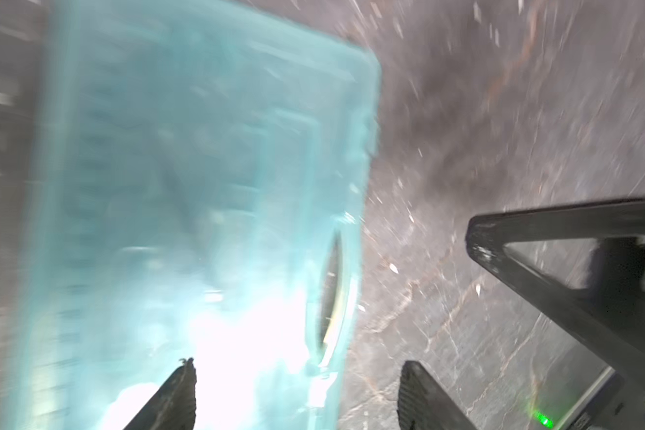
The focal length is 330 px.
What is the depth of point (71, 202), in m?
0.146
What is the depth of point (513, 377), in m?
0.258
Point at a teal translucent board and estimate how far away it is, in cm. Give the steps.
Location: (209, 130)
Opposite edges: (29, 227), (360, 266)
Span in pixels = sqrt((360 - 29)^2 + (266 - 227)^2) = 333 px
True span: about 16.8 cm
Distance = focal length * true span / span in pixels = 330 * 16.8 / 333 = 16.6 cm
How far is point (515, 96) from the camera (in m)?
0.245
